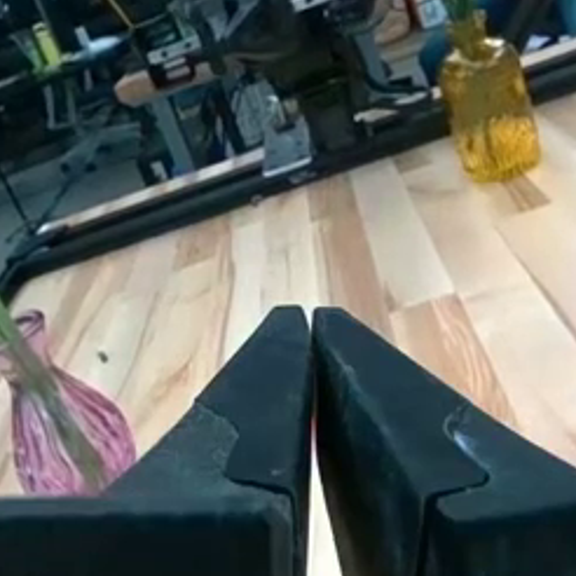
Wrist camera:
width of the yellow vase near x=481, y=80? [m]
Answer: My estimate is 0.060 m.
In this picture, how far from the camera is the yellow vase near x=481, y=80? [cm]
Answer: Its depth is about 57.8 cm.
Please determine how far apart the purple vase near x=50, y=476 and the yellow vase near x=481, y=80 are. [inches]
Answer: Roughly 16.3 in in a straight line.
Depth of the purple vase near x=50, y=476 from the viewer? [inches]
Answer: I'd say 14.9 in.
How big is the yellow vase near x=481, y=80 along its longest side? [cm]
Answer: 12.9 cm, roughly.
